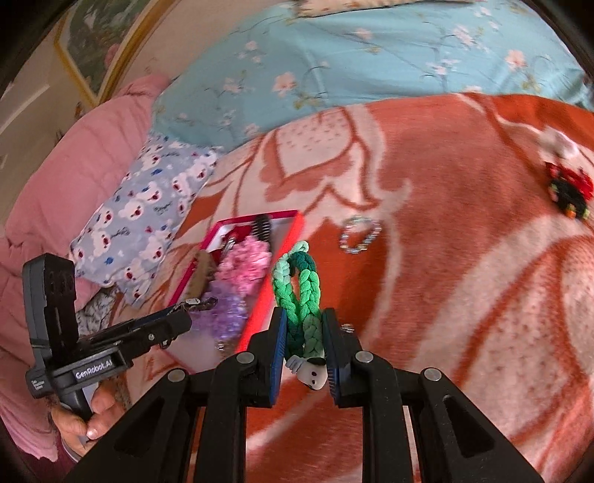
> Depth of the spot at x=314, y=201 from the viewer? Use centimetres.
roughly 40.4 cm
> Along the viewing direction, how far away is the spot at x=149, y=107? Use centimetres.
roughly 59.7 cm
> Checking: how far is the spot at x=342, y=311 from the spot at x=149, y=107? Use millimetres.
roughly 954 mm
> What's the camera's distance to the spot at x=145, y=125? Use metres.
roughly 0.597 m
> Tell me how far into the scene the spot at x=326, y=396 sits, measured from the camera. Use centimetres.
roughly 19.9 cm
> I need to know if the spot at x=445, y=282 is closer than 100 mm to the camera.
nope
